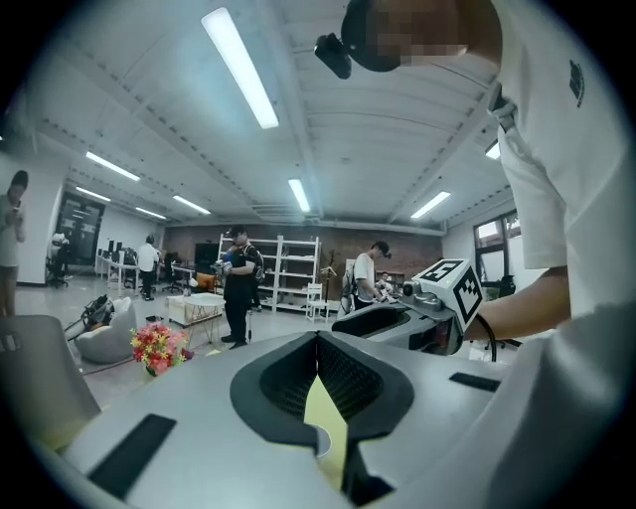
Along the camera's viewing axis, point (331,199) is 12 ft out.
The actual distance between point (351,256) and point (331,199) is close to 6 ft.
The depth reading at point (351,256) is 14 ft.
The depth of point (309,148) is 6 ft.
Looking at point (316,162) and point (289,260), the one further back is point (289,260).
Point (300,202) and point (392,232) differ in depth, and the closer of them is point (300,202).
